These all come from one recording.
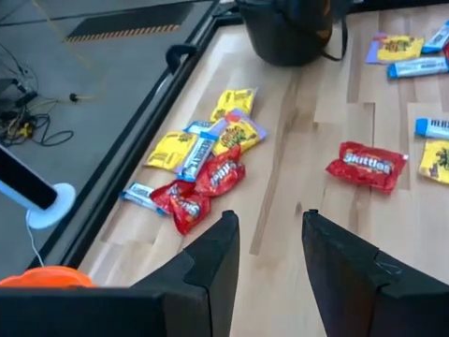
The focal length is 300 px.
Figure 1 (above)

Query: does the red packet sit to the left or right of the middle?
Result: right
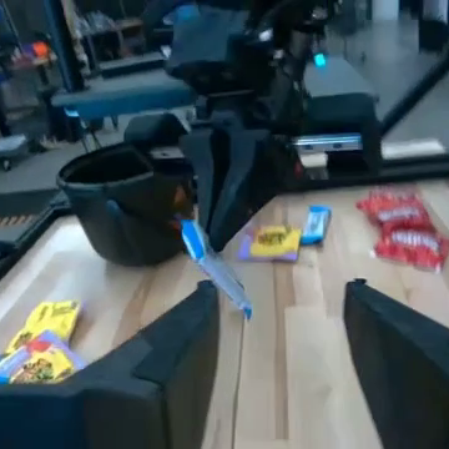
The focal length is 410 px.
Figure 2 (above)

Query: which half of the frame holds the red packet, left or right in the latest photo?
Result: right
